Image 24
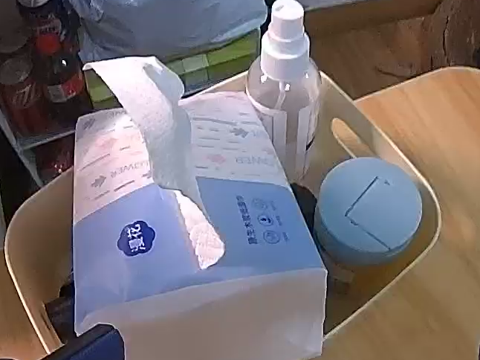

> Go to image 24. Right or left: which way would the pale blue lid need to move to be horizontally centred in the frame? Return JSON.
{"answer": "left"}
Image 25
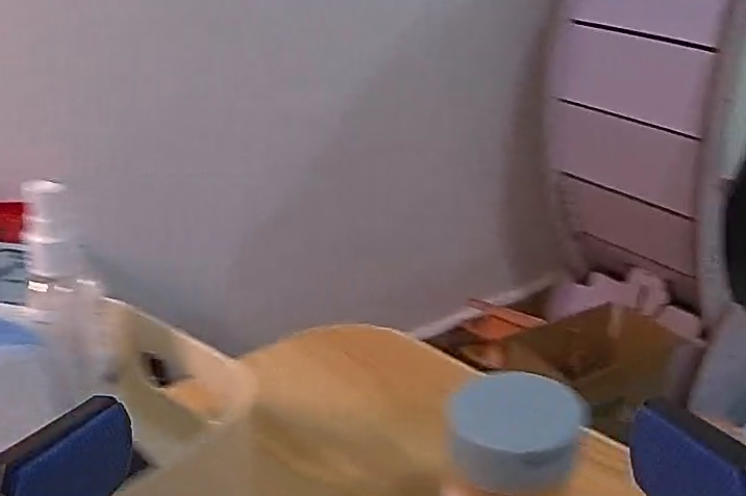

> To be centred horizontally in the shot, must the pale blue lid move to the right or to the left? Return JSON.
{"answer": "left"}
